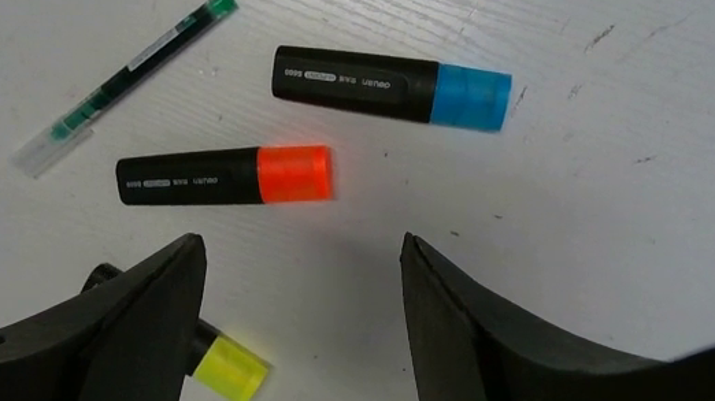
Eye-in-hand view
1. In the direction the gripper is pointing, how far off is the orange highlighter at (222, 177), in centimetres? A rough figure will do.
8 cm
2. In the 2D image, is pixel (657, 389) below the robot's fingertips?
Yes
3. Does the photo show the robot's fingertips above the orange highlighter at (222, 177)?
No
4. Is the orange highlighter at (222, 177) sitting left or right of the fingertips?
Left
